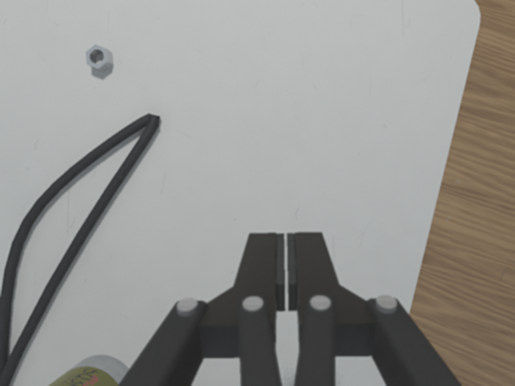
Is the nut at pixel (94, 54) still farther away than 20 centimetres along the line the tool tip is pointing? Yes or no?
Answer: no
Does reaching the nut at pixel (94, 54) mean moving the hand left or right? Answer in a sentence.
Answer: From the hand's current position, the nut at pixel (94, 54) is to the left.
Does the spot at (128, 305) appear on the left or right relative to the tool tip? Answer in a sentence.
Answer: Compared with the jaws, the spot at (128, 305) is off to the left.
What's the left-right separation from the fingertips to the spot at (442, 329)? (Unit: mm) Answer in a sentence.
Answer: Measured left/right from the fingertips, the spot at (442, 329) sits 87 millimetres right.
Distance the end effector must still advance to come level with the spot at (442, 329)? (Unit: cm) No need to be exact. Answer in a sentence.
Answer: To be level with the spot at (442, 329), the gripper must still advance 6 centimetres.
